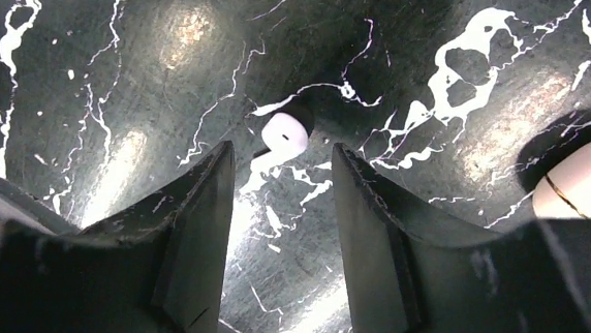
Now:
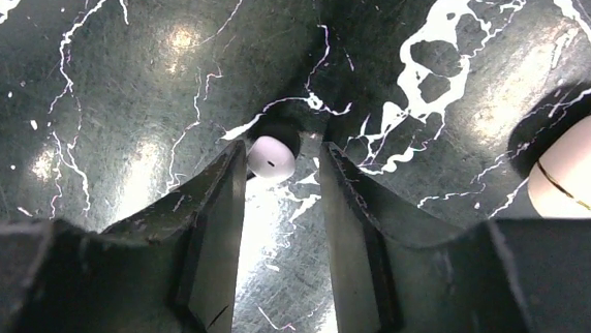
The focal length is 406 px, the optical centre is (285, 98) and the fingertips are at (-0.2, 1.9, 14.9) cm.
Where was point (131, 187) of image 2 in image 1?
[153, 149]
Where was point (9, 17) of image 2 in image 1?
out of view
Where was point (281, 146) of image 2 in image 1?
[299, 126]
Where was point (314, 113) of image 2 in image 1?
[345, 101]
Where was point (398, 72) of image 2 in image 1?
[430, 74]
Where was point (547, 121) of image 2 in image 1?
[558, 140]
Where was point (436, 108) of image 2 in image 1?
[459, 112]
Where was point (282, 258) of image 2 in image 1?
[285, 239]
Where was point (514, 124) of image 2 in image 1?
[528, 138]
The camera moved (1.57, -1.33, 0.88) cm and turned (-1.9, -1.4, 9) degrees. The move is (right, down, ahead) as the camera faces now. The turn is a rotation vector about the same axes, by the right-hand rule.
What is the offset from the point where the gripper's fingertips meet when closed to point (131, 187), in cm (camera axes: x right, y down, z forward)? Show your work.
Same point in image 1: (153, 149)
Lens distortion: small
Corrected for the turn = (153, 149) rotated by (1.9, 1.4, -9) degrees = (173, 154)
Disparity in x = 173 − 131 = 42 px
Pixels from centre = 173 − 285 = -112 px
Depth = (focal length × move right − pixels from centre × move ahead) / disparity = (406 × 1.57 − (-112) × 0.88) / 42 = (637.42 − (-98.56)) / 42 = 735.98 / 42 = 17.5 cm
Right of the camera = (x − centre x) × depth / focal length = (131 − 285) × 17.5 / 406 = -6.6 cm
Down from the camera = (y − centre y) × depth / focal length = (187 − 98) × 17.5 / 406 = 3.8 cm
Offset = (right, down, depth) − fingertips = (-6.6, 3.8, 17.5) − (-0.2, 1.9, 14.9) = (-6.4, 1.9, 2.6) cm
Is that point where the fingertips would close? no
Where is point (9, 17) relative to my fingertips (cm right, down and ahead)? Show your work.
Same point in image 1: out of view, so can't triangulate
Depth ≈ 15.0 cm
Right of the camera = (x − centre x) × depth / focal length = (9 − 285) × 15.0 / 406 = -10.2 cm
Down from the camera = (y − centre y) × depth / focal length = (17 − 98) × 15.0 / 406 = -3.0 cm
Offset = (right, down, depth) − fingertips = (-10.2, -3.0, 15.0) − (-0.2, 1.9, 14.9) = (-10.0, -4.9, 0.1) cm
Is that point where the fingertips would close? no
